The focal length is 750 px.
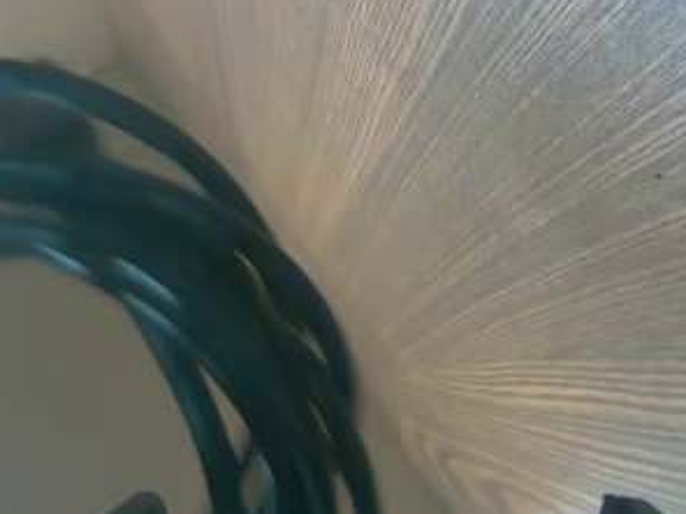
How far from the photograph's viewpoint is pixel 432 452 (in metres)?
0.752

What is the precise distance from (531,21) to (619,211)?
5.9cm

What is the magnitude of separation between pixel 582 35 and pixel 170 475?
78.1cm

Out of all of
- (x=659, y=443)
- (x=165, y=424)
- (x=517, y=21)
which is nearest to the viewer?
(x=517, y=21)

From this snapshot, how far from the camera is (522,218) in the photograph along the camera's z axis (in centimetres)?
26.5

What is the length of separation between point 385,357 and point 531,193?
41.4 cm

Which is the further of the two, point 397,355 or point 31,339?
point 31,339

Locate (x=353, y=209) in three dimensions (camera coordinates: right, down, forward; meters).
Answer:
(0.007, -0.028, 0.447)

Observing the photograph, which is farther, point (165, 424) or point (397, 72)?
point (165, 424)

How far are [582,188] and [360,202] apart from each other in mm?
220

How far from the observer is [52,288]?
2.922 ft

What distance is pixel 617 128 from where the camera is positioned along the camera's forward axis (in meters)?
0.187

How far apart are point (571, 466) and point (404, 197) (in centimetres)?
16.9

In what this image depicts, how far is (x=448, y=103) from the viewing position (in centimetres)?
26.0

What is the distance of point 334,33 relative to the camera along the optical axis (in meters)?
0.310

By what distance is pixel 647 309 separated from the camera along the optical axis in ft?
0.746

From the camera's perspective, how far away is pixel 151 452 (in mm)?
860

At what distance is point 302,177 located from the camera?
507 millimetres

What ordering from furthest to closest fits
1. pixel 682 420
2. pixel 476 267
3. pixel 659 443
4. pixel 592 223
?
pixel 476 267 > pixel 659 443 > pixel 682 420 > pixel 592 223

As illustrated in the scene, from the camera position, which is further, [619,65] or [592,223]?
[592,223]

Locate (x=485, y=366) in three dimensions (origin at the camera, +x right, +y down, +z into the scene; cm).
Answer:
(8.0, 6.1, 41.3)

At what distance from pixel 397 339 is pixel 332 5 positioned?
1.050 ft

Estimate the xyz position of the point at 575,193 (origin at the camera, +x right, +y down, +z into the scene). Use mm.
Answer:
(71, -19, 223)
